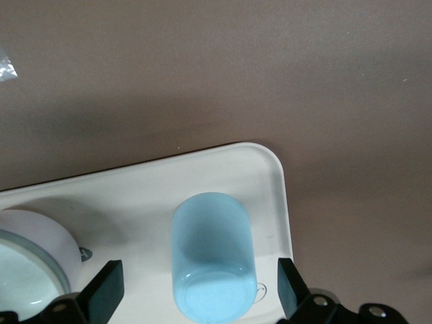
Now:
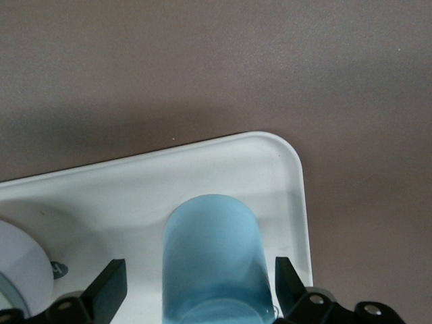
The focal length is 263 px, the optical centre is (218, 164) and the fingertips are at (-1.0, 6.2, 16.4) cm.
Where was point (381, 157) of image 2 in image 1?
[350, 161]
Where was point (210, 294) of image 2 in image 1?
[208, 268]
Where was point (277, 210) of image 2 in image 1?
[263, 205]
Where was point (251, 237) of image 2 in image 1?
[241, 226]
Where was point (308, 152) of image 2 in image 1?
[288, 158]
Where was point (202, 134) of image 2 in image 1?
[202, 143]
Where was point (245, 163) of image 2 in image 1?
[237, 167]
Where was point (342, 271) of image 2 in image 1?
[319, 254]
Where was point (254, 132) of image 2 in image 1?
[244, 143]
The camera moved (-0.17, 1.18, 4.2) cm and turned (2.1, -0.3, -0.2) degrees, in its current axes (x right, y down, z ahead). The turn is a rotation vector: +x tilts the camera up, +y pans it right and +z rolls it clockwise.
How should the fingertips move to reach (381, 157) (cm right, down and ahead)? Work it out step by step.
Same point in image 1: (350, 161)
Lens distortion: small
Without the rotation = (350, 161) rotated by (-2.1, 0.3, 0.2) degrees = (352, 171)
Disparity in x = 352 - 381 = -29 px
Pixels from centre = 352 - 218 = 134 px
Depth = (focal length * move right - pixels from centre * move ahead) / disparity = (263 * (-0.17) - 134 * 4.2) / (-29) = (-44.71 - 562.8) / (-29) = -607.51 / (-29) = 20.9 cm
Right of the camera ~ 13.1 cm
Down from the camera ~ -0.6 cm
Offset = (right, down, depth) - fingertips = (13.1, -0.6, 20.9) - (-1.0, 6.2, 16.4) = (14.1, -6.8, 4.5) cm
Would closing now pinch that exact spot? no
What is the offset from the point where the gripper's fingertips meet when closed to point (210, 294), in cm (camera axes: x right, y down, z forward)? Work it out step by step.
Same point in image 1: (208, 268)
Lens distortion: small
Without the rotation = (208, 268) rotated by (-2.1, 0.3, 0.2) degrees = (209, 279)
Disparity in y = 279 - 294 = -15 px
Pixels from centre = 279 - 164 = 115 px
Depth = (focal length * move down - pixels from centre * move ahead) / disparity = (263 * 1.18 - 115 * 4.2) / (-15) = (310.34 - 483) / (-15) = -172.66 / (-15) = 11.5 cm
Right of the camera = (x - centre x) * depth / focal length = (210 - 218) * 11.5 / 263 = -0.3 cm
Down from the camera = (y - centre y) * depth / focal length = (294 - 164) * 11.5 / 263 = 5.7 cm
Offset = (right, down, depth) - fingertips = (-0.3, 5.7, 11.5) - (-1.0, 6.2, 16.4) = (0.7, -0.5, -4.9) cm
Would closing now pinch that exact spot? maybe
